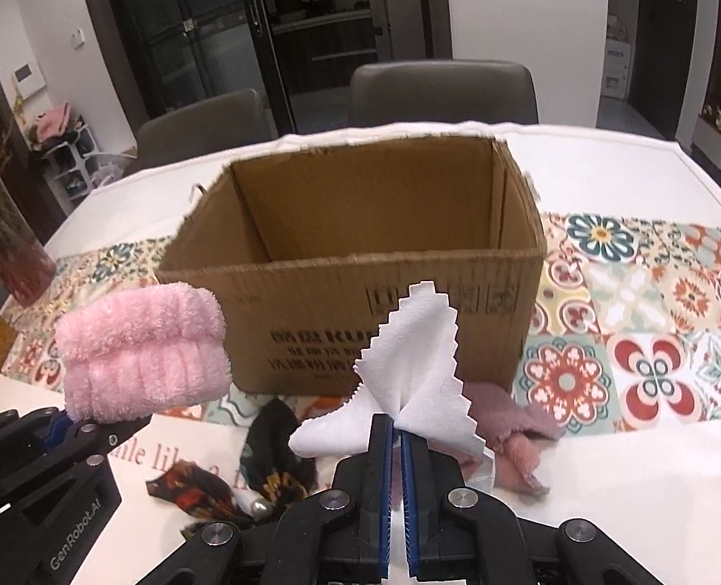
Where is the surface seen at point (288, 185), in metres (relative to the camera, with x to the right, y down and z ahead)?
(-0.065, -0.096, 0.330)

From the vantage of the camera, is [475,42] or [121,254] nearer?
[121,254]

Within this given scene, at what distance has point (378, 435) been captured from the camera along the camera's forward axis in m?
0.104

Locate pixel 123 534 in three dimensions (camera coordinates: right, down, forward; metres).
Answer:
(-0.226, 0.213, 0.246)

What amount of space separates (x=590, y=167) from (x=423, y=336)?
0.565 metres

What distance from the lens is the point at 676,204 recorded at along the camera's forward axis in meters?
0.419

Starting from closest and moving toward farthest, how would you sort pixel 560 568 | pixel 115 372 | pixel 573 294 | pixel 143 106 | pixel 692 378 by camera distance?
1. pixel 560 568
2. pixel 115 372
3. pixel 692 378
4. pixel 573 294
5. pixel 143 106

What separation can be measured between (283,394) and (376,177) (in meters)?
0.202

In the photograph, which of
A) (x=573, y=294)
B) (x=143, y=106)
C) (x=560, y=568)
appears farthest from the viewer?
(x=143, y=106)

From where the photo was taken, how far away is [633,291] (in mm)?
329

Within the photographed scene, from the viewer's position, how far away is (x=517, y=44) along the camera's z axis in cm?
111.6

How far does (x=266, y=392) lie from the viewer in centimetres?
31.9

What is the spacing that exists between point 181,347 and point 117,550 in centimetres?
27.1

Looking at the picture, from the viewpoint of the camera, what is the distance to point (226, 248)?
313 millimetres

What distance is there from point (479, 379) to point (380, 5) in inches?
65.50

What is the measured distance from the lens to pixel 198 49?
54.58 inches

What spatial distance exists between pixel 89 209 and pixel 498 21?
4.700ft

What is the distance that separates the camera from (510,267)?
180 mm

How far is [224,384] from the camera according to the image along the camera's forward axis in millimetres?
158

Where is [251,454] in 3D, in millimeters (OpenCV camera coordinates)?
(-92, 131, 285)

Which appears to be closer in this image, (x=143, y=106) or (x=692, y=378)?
(x=692, y=378)

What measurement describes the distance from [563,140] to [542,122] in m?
0.944
